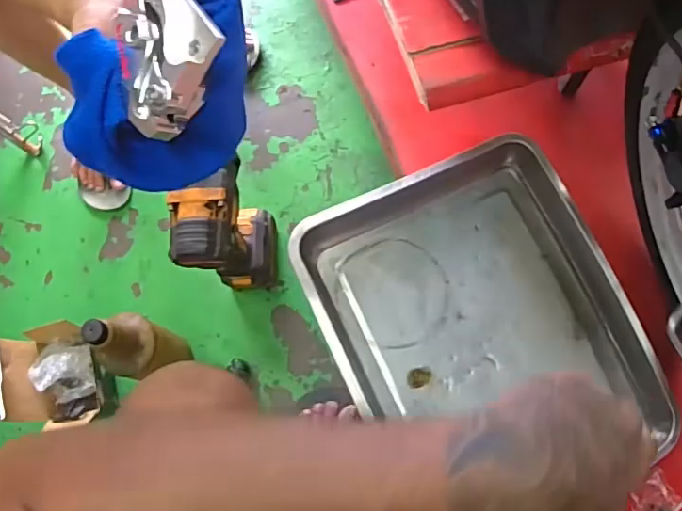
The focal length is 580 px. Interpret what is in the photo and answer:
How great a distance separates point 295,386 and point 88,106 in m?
0.58

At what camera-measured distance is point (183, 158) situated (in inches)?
15.36

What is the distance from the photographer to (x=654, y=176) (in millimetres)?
610

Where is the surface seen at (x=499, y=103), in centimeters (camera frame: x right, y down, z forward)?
(22.9, -20.8, 77.9)

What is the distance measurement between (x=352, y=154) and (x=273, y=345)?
331mm

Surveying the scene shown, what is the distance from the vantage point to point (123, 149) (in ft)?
1.19

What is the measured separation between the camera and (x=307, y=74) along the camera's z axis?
98.9 centimetres

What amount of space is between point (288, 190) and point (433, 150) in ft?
0.85

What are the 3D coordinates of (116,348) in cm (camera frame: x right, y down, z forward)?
(-27.5, 12.1, 67.5)

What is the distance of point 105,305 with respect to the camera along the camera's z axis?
90.0cm

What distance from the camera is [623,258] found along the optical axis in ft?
2.22

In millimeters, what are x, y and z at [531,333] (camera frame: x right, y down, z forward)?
(234, 97, 675)

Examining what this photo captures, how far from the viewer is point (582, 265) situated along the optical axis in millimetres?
683

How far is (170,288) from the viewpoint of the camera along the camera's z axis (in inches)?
35.37

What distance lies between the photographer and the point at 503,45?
53.0cm

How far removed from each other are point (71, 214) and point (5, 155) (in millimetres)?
231

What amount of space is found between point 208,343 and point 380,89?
0.46 m
